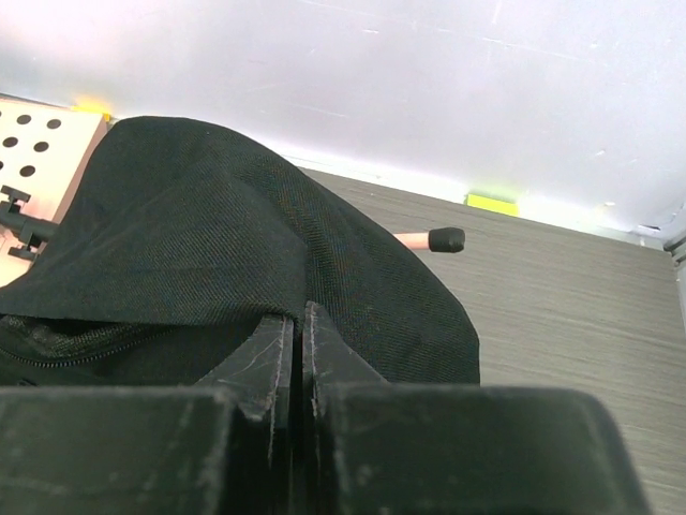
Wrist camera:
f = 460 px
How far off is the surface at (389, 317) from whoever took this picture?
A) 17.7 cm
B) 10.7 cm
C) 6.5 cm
A

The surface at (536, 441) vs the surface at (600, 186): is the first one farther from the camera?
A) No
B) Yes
A

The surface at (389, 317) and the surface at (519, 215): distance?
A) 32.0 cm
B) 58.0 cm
B

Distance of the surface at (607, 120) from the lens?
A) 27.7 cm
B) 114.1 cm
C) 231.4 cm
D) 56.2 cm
D

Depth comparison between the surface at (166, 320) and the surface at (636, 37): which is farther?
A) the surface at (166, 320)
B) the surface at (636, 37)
B

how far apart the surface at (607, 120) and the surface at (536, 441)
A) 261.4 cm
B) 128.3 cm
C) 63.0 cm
C

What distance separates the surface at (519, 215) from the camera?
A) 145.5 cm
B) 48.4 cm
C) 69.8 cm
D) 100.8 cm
C

